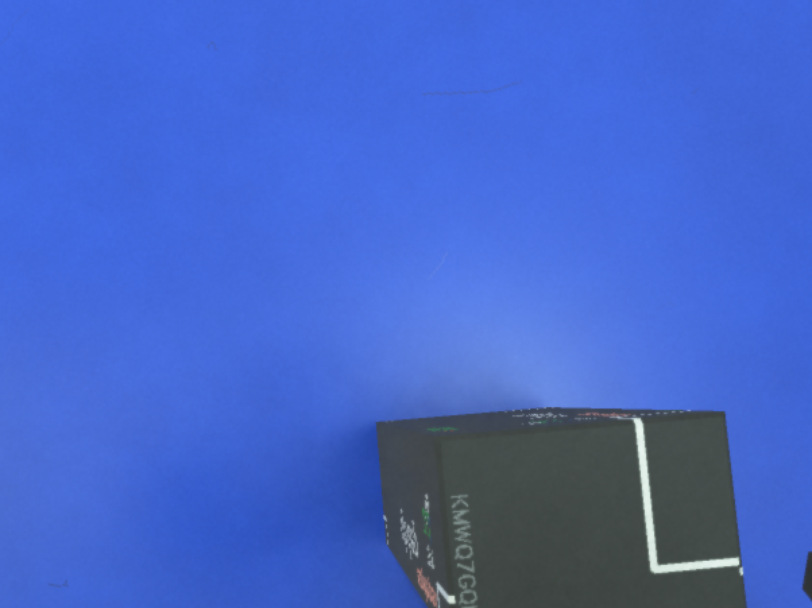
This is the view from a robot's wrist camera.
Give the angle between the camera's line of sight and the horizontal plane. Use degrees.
81
